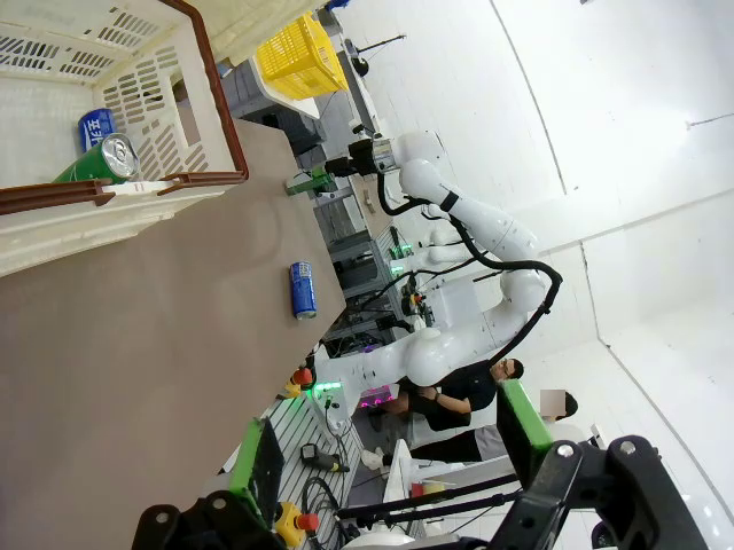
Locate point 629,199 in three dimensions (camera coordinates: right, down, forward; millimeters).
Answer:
(3053, -957, 4140)

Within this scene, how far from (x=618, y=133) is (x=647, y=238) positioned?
1.310 meters

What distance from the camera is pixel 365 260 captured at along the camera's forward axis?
331.5 centimetres

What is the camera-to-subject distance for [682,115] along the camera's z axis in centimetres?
361.3

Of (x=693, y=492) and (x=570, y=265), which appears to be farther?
(x=570, y=265)

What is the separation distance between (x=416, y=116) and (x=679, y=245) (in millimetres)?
3602

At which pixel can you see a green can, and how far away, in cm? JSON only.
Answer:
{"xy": [101, 158], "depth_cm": 32.6}

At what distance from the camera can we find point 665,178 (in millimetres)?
3925

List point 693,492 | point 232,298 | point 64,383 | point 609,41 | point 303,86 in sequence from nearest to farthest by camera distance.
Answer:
point 64,383
point 232,298
point 303,86
point 693,492
point 609,41

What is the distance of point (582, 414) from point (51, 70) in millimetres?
4279

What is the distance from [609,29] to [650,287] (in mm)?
3154

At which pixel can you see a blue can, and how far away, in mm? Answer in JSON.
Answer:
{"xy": [98, 127], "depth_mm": 429}

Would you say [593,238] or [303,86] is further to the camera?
[593,238]

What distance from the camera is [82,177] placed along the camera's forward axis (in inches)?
13.31

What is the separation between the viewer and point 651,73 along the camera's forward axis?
3573 mm

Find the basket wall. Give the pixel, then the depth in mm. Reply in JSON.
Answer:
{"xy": [162, 96], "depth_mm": 456}

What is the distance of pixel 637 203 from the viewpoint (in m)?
4.124

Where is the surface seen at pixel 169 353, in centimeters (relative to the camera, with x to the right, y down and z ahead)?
(-28.0, 10.1, 53.5)

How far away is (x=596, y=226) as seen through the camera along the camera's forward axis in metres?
4.330

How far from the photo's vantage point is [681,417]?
2.723m
